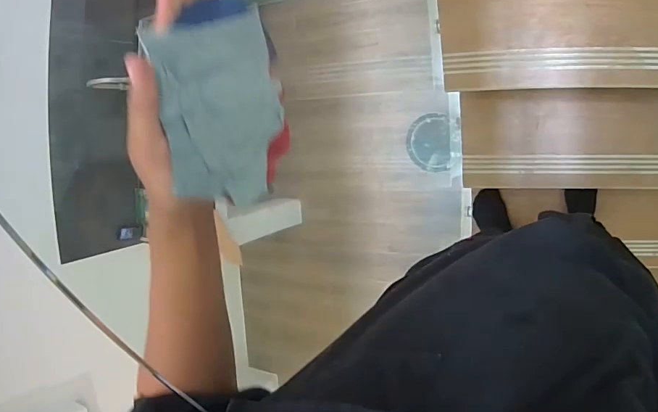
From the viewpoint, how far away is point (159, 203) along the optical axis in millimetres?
287

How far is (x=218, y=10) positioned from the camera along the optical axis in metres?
0.304

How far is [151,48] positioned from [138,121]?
49 millimetres

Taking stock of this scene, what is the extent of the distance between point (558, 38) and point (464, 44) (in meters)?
0.214

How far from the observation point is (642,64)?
0.718 metres

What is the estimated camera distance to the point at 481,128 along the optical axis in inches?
43.32

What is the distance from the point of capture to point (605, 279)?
0.365 metres

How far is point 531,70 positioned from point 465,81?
0.502ft

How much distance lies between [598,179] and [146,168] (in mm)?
1072

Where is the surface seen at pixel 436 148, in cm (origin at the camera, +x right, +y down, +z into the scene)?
(53.8, -28.5, 217.9)

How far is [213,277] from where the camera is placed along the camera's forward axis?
1.162 ft

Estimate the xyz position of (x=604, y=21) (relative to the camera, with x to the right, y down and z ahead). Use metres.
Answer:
(0.582, -0.372, 0.745)

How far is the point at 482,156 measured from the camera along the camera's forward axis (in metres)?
1.133

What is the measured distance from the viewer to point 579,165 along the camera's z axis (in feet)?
3.231

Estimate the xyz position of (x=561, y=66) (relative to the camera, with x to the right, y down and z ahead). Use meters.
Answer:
(0.485, -0.281, 0.805)

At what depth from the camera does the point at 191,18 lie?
28.1cm
